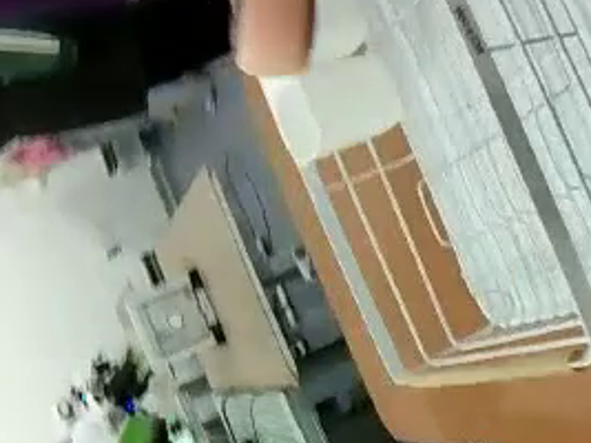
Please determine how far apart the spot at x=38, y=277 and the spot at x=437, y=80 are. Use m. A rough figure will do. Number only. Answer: 4.90
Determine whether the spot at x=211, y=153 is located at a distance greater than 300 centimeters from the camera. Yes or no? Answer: Yes
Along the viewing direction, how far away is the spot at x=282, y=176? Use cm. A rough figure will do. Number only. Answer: 119
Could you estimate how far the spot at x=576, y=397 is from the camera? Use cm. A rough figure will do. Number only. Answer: 70
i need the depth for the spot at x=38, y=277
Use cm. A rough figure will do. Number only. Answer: 522
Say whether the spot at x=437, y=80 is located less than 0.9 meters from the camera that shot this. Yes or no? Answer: Yes
